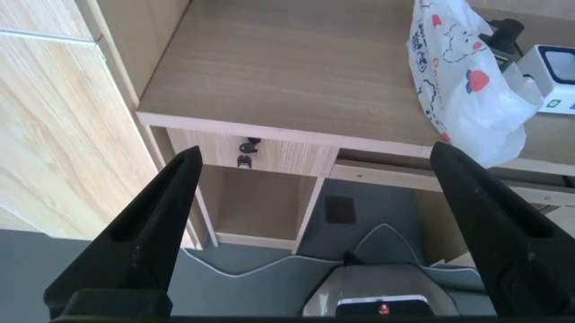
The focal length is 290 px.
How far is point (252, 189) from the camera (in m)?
1.120
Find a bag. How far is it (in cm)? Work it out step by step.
Location: (478, 111)
Edge pixels: (424, 111), (493, 56)
Apparent size = √((493 - 424)² + (111 - 56)²) = 88 px
True size ≈ 12.8 cm
Distance = focal length · true size / apparent size = 290 · 12.8 / 88 = 42.2 cm
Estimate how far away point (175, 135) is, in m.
0.504
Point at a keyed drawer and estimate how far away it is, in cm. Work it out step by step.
Location: (286, 157)
Edge pixels: (173, 144), (332, 162)
Apparent size = √((332 - 173)² + (162 - 144)²) = 160 px
True size ≈ 29.1 cm
Distance = focal length · true size / apparent size = 290 · 29.1 / 160 = 52.7 cm
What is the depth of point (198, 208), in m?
0.915
